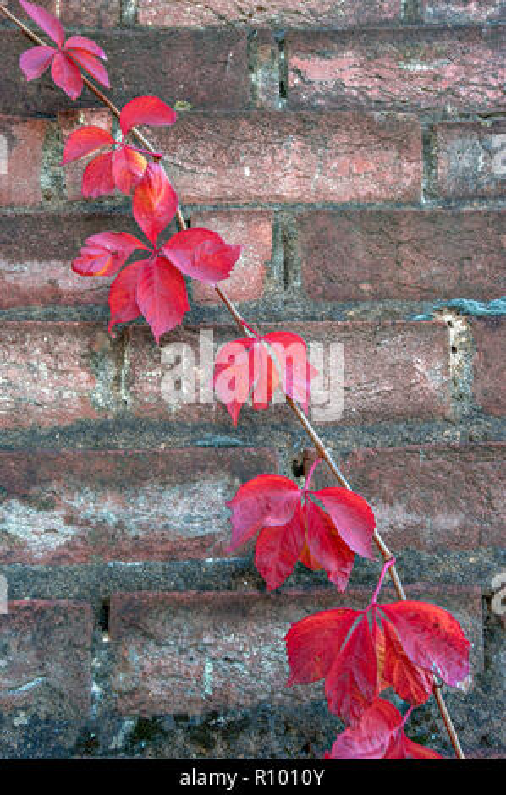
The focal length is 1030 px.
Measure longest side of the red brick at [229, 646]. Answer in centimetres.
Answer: 21.5 centimeters.
